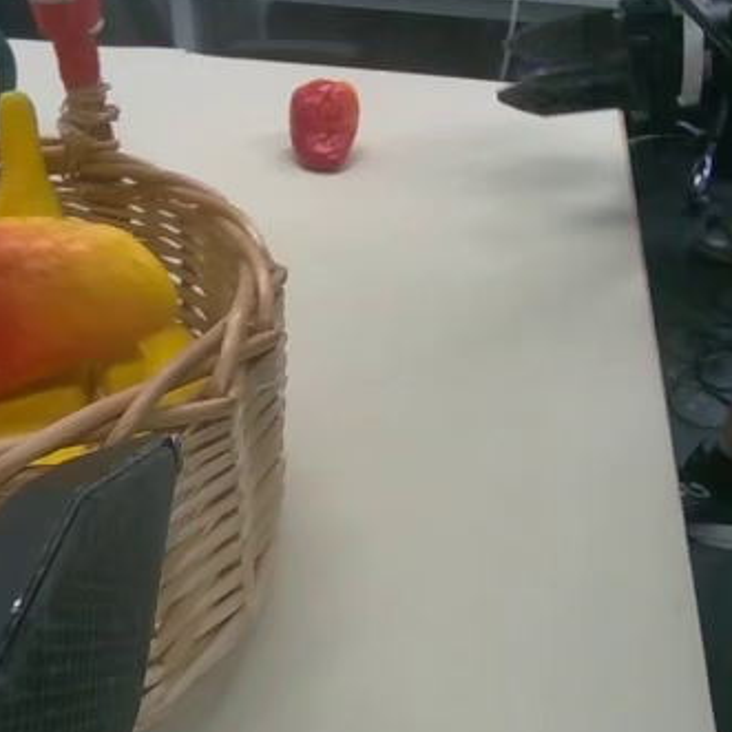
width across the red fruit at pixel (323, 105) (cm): 4.3
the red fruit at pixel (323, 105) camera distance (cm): 55.9
